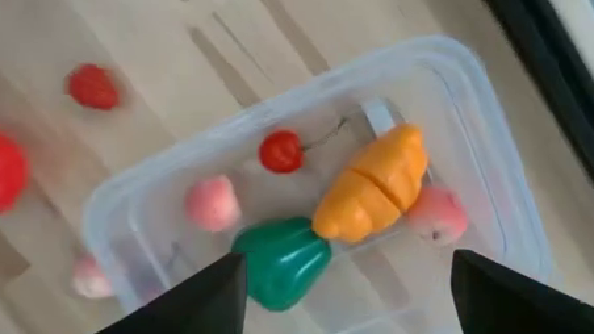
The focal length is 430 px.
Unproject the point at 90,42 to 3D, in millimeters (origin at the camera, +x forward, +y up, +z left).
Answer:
(253, 71, 118)

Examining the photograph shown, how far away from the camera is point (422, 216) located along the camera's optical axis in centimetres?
21.9

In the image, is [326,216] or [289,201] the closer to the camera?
[326,216]

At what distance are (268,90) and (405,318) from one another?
165 mm

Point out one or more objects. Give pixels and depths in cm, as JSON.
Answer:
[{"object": "tupperware", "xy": [365, 303], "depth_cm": 26.5}, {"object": "red cherry", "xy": [279, 151], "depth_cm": 22.8}]

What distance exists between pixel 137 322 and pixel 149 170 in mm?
113

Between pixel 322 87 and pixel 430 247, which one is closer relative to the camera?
pixel 322 87

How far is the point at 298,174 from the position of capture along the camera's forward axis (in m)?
0.25

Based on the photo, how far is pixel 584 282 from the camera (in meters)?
0.25

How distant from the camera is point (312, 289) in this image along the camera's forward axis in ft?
0.88

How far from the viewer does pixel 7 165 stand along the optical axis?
23.9cm

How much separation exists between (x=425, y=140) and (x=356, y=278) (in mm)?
94

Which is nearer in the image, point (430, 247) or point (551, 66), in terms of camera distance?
point (551, 66)

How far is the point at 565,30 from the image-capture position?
0.21 metres

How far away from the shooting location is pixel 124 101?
0.26m

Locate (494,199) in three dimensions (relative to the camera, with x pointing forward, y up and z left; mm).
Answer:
(244, -19, -116)

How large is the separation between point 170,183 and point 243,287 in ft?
0.57

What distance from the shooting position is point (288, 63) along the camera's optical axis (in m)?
0.24
